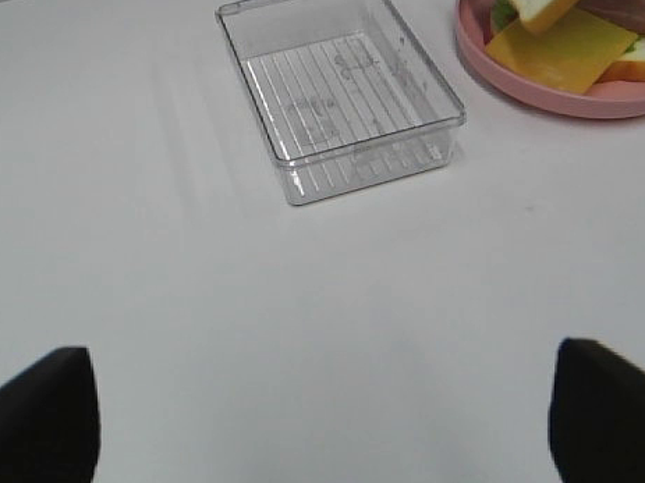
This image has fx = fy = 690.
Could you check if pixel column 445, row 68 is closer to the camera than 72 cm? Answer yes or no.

Yes.

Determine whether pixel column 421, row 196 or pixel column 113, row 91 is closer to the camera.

Pixel column 421, row 196.

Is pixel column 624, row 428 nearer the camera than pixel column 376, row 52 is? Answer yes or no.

Yes.

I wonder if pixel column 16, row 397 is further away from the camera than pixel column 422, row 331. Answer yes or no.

No.

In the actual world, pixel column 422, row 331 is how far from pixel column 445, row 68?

25.0 cm.

